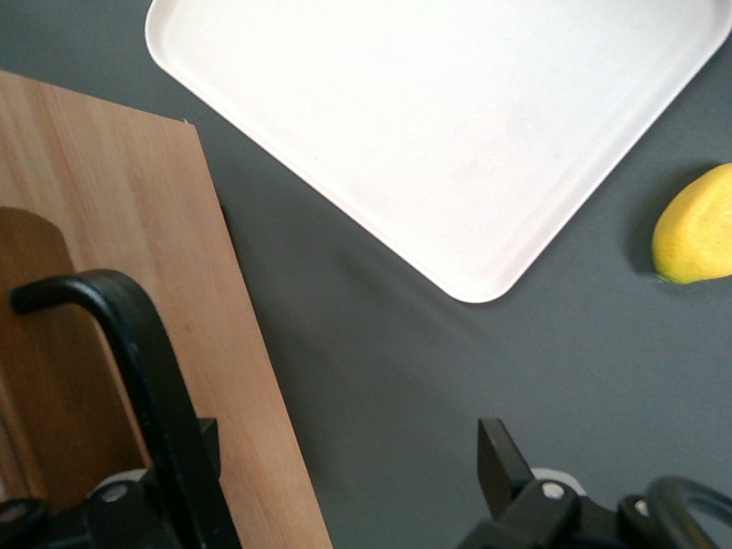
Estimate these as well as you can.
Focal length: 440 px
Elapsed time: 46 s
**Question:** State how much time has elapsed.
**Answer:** 46 seconds have elapsed.

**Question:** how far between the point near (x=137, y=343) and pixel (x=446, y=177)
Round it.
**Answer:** 28 cm.

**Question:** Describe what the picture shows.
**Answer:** A white tray, a lemon and a wooden board lie on a dark grey surface, with black gripper parts along the bottom of the view.

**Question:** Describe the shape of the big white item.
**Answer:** Rectangular with rounded corners.

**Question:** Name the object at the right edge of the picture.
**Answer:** It is a yellow lemon, partly cut off by the edge of the picture.

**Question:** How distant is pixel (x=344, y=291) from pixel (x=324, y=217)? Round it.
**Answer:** 7 cm.

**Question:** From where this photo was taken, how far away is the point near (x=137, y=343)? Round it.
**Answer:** 11 cm.

